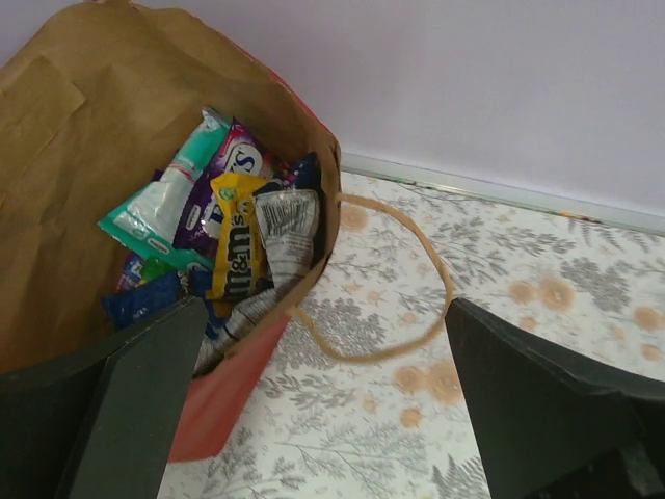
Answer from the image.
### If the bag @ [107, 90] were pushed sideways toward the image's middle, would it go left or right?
Right

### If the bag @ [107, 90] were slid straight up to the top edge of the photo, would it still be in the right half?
No

